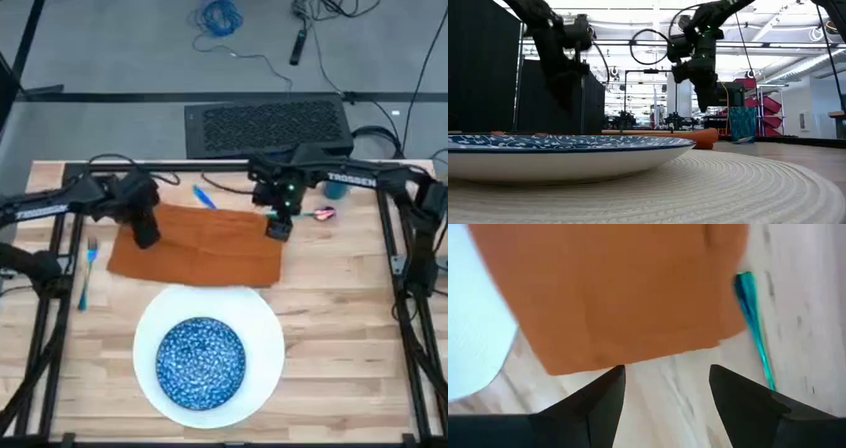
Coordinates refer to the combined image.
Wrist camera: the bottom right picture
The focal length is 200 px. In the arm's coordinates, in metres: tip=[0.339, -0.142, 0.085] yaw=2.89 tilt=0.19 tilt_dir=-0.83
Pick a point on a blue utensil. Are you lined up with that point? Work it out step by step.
Blue utensil: at (754, 323)
Going straight down, the gripper lands at: (673, 334)
Error right in the image ≈ 0.070 m
Error up in the image ≈ 0.013 m
Image right, in the arm's axes = (cos(yaw), sin(yaw)) = (cos(2.89), sin(2.89)) = (-0.969, 0.249)
Image up, in the arm's axes = (-sin(yaw), cos(yaw)) = (-0.249, -0.969)
Move = error right · image right + error up · image up = 0.070 · (-0.969, 0.249) + 0.013 · (-0.249, -0.969) = (-0.071, 0.005) m
Goal = tip + move = (0.339, -0.142) + (-0.071, 0.005) = (0.268, -0.137) m
Length of the move = √((-0.071)² + 0.005²) = 0.071 m
Lined up (within 0.02 m)? 0.071 ≥ 0.02, so no
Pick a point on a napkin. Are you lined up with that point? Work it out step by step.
Napkin: at (622, 292)
Going straight down, the gripper lands at: (673, 334)
Error right in the image ≈ -0.047 m
Error up in the image ≈ 0.038 m
Image right, in the arm's axes = (cos(yaw), sin(yaw)) = (cos(2.89), sin(2.89)) = (-0.969, 0.249)
Image up, in the arm's axes = (-sin(yaw), cos(yaw)) = (-0.249, -0.969)
Move = error right · image right + error up · image up = -0.047 · (-0.969, 0.249) + 0.038 · (-0.249, -0.969) = (0.036, -0.049) m
Goal = tip + move = (0.339, -0.142) + (0.036, -0.049) = (0.375, -0.191) m
Length of the move = √(0.036² + (-0.049)²) = 0.061 m
Lined up (within 0.02 m)? 0.061 ≥ 0.02, so no
